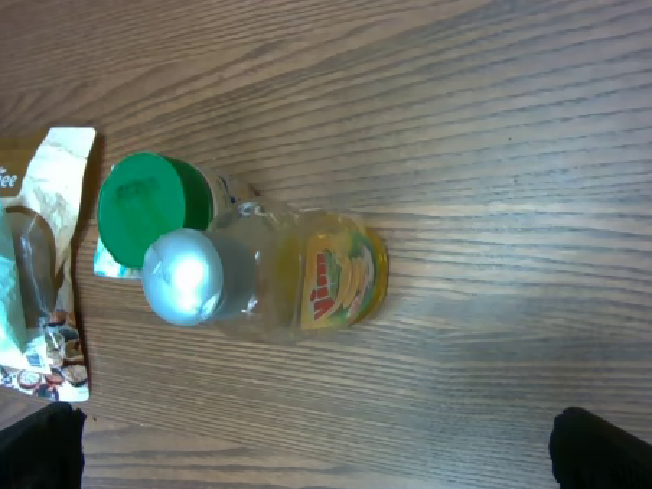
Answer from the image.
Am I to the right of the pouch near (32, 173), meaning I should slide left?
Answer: yep
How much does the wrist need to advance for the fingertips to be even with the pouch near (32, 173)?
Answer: 28.2 centimeters or so.
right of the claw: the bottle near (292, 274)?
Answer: nope
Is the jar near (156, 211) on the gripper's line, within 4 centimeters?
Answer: nope
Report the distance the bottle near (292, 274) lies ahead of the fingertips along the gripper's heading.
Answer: About 8.7 centimeters.
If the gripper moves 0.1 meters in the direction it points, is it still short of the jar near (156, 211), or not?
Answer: yep
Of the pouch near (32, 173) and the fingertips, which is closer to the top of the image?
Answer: The pouch near (32, 173) is closer to the top edge than the fingertips.
